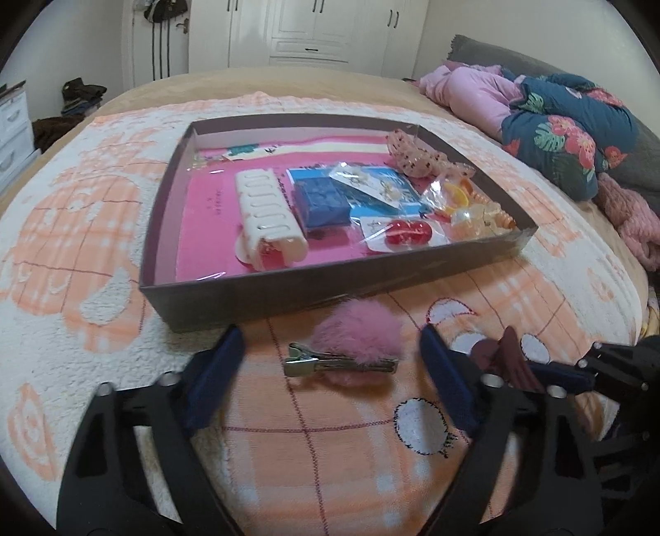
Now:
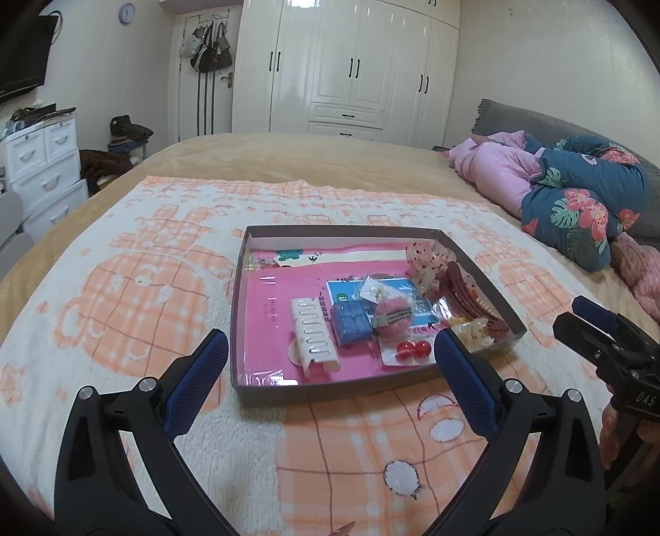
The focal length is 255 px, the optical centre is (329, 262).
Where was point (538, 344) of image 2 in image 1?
[546, 252]
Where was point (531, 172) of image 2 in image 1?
[510, 97]
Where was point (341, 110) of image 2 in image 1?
[305, 44]
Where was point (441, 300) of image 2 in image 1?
[435, 186]
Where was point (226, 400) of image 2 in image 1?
[149, 325]
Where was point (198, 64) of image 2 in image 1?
[152, 15]
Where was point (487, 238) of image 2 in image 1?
[469, 147]
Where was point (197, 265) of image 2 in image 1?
[134, 175]
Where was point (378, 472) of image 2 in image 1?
[385, 421]
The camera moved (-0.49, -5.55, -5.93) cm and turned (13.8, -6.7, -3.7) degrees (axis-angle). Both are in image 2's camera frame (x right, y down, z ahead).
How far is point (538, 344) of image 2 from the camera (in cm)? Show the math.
In image 1: (546, 252)
Lens distortion: too large to triangulate
Estimated depth ≈ 23.6 cm
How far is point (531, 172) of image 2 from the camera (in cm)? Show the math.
In image 1: (510, 97)
Lens distortion: too large to triangulate
Estimated depth ≈ 65.2 cm
